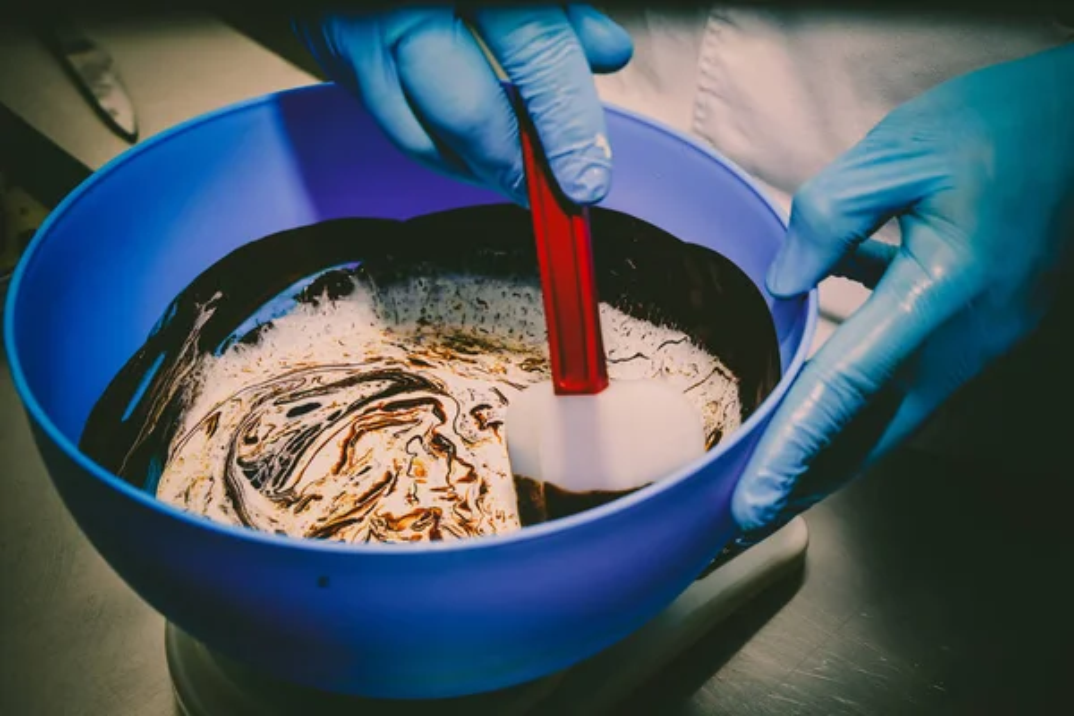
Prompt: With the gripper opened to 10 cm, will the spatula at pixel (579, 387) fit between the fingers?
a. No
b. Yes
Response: b. Yes

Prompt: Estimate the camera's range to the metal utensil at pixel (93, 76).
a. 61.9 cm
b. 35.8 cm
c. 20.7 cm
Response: a. 61.9 cm

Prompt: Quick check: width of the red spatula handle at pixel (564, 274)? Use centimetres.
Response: 1.8 cm

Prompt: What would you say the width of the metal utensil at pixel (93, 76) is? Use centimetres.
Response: 2.3 cm

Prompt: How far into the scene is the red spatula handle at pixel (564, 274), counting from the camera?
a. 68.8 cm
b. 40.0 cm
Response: b. 40.0 cm

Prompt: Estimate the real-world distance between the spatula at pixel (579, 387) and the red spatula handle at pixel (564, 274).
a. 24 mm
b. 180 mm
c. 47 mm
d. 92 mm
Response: c. 47 mm

